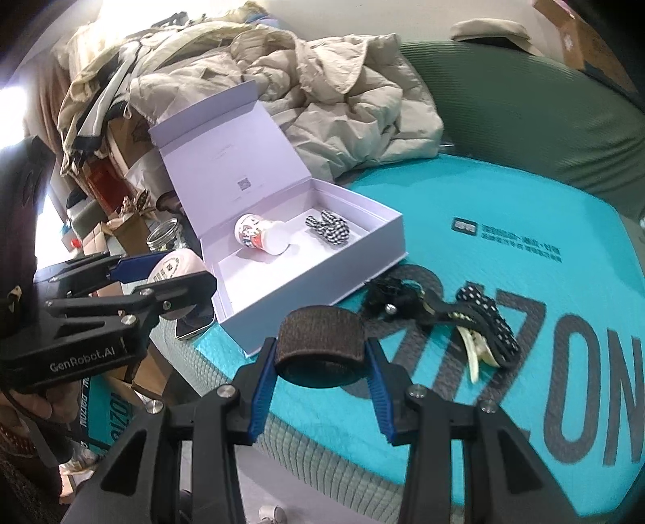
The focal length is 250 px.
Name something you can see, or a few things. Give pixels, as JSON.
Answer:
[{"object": "dark brown band", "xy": [321, 341]}]

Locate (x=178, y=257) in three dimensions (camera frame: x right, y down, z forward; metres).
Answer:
(-0.094, -0.015, 0.146)

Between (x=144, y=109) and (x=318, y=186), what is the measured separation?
40.4cm

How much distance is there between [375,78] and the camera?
426mm

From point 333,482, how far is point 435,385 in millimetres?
130

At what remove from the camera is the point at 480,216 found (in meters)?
0.327

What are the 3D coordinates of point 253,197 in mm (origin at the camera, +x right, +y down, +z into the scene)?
(-113, -138, 392)

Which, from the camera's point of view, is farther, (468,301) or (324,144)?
(324,144)

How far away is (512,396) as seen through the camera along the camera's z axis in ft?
0.506

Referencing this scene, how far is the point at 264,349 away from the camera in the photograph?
0.349 feet

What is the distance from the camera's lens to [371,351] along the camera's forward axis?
103 mm

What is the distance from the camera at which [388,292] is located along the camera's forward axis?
9.74 inches

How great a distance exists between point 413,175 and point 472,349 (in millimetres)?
396

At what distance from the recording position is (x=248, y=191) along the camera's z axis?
39.0 centimetres

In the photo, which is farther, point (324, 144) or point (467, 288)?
point (324, 144)

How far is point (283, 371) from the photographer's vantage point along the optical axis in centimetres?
10.5

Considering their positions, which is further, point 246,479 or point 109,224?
point 246,479

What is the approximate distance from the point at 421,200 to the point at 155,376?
0.763 meters
